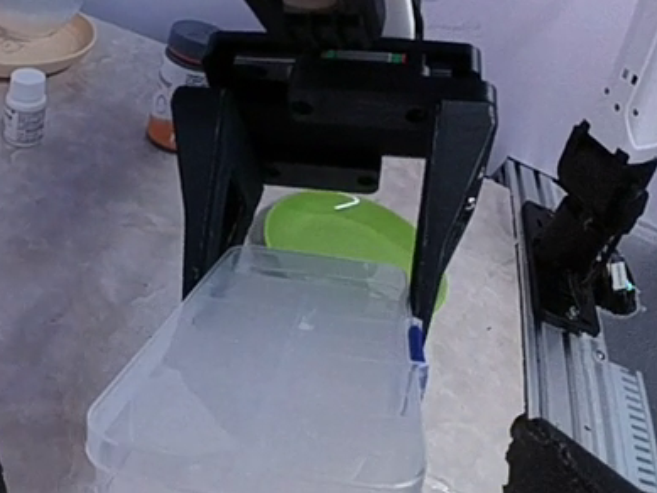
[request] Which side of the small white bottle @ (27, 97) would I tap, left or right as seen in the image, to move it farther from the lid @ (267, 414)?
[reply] right
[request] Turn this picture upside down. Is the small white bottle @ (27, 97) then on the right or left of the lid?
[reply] right
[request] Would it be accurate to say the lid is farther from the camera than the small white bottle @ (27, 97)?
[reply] no
